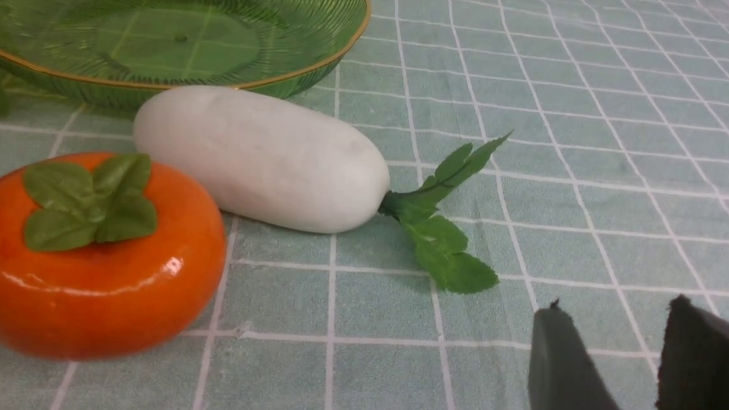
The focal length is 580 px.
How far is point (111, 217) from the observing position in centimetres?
20.6

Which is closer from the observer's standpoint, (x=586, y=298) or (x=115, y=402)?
(x=115, y=402)

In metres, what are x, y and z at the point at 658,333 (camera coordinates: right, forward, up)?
(0.137, 0.266, -0.060)

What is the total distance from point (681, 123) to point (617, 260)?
174mm

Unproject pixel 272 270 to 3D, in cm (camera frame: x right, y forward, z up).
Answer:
(-4.2, 26.8, -3.0)

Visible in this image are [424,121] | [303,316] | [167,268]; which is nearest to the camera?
[167,268]

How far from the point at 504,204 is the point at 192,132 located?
0.552 ft

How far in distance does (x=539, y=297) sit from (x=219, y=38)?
0.281 meters

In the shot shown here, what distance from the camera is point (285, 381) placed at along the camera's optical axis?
228mm

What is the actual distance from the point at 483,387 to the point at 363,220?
0.301ft

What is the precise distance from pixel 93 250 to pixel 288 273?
0.092m

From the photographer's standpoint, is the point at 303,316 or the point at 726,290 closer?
the point at 303,316

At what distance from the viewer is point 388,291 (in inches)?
10.49

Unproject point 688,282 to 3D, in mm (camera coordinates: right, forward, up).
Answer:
(166, 293, -40)

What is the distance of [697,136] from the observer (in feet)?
1.327

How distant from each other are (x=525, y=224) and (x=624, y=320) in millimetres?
71

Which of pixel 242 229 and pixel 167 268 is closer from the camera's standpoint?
pixel 167 268

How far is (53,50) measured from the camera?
1.232 ft

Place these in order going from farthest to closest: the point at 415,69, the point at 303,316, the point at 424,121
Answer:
the point at 415,69, the point at 424,121, the point at 303,316

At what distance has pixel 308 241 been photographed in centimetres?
28.4

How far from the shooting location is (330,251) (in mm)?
281

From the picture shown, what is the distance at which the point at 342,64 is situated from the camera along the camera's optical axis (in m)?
0.419

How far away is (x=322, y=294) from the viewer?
0.261 metres
